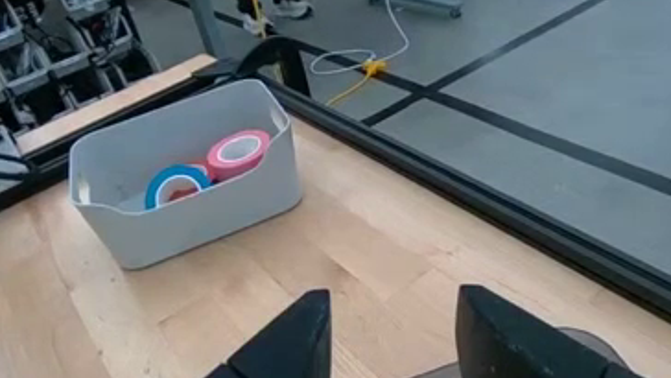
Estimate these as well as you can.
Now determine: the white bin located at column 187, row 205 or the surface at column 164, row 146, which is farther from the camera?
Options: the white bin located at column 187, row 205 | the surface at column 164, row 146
the surface at column 164, row 146
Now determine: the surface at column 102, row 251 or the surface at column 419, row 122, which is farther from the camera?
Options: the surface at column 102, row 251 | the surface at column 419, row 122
the surface at column 419, row 122
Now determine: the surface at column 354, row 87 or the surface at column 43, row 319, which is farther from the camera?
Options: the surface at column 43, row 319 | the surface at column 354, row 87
the surface at column 354, row 87
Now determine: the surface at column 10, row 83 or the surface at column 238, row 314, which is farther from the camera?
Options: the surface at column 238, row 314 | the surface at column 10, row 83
the surface at column 10, row 83
